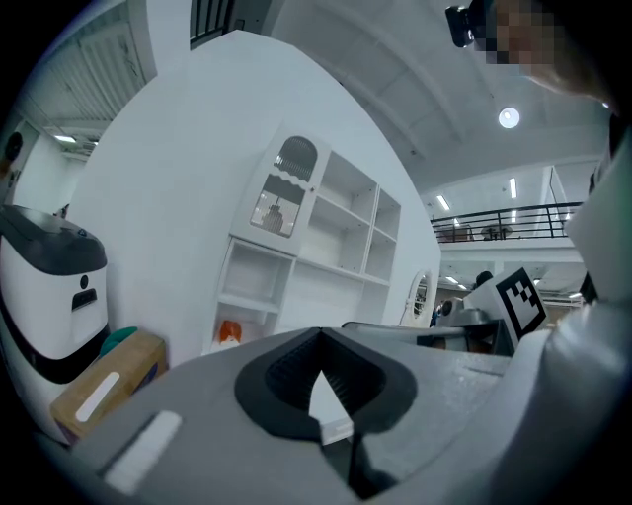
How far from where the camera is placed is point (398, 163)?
144.2cm

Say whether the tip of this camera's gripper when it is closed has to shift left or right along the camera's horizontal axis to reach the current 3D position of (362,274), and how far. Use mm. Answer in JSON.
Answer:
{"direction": "right", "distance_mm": 249}

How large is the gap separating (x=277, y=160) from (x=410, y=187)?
1634mm

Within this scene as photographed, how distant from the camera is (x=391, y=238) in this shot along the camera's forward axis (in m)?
0.923

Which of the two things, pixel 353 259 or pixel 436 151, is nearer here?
pixel 353 259

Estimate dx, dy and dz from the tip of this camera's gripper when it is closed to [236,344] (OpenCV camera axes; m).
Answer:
(-0.365, 0.355, 0.443)

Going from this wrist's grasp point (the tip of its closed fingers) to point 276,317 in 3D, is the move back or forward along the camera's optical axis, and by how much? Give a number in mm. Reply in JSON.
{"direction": "forward", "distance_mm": 501}

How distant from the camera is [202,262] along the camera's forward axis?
638 millimetres

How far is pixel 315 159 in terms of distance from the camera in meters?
0.667

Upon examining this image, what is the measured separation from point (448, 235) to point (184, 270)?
521.9 cm

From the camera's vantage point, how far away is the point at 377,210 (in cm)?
113.4

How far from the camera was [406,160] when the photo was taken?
12.933 ft

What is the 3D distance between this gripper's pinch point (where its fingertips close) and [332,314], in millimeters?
962

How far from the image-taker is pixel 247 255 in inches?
29.26

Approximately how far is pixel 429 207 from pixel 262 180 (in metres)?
6.685

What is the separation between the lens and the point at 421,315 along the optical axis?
1600mm

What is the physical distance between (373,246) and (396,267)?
42.0 centimetres

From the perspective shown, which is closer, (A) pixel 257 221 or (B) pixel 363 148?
(A) pixel 257 221

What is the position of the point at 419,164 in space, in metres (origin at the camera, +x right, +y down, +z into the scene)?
(3.474, -3.029, 4.050)

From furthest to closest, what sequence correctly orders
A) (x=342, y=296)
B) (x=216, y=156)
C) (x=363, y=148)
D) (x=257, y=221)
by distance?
1. (x=363, y=148)
2. (x=342, y=296)
3. (x=216, y=156)
4. (x=257, y=221)

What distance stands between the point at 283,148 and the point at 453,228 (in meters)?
4.614

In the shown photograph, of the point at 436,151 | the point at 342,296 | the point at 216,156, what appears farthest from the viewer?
the point at 436,151

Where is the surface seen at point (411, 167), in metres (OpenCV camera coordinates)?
(3.243, -2.962, 4.219)

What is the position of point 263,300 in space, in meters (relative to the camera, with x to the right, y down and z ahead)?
(-0.258, 0.228, 0.673)

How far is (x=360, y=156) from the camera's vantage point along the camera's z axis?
1140mm

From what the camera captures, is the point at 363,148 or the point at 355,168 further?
the point at 363,148

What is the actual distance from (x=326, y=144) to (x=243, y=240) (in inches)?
25.50
